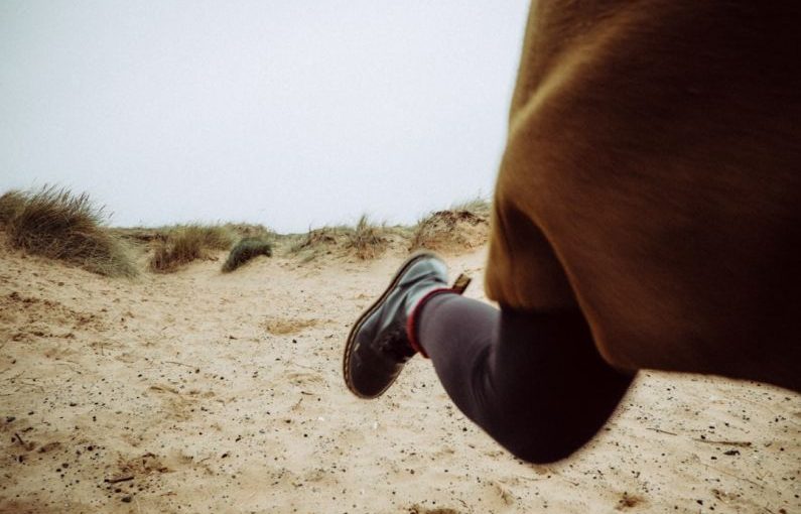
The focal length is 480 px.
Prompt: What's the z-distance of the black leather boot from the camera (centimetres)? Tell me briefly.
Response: Depth: 73.4cm.

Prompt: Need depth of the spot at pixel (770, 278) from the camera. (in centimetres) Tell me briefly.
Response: 30.7cm or so.

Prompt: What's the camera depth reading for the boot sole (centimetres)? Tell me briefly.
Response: Estimated at 83.1cm.

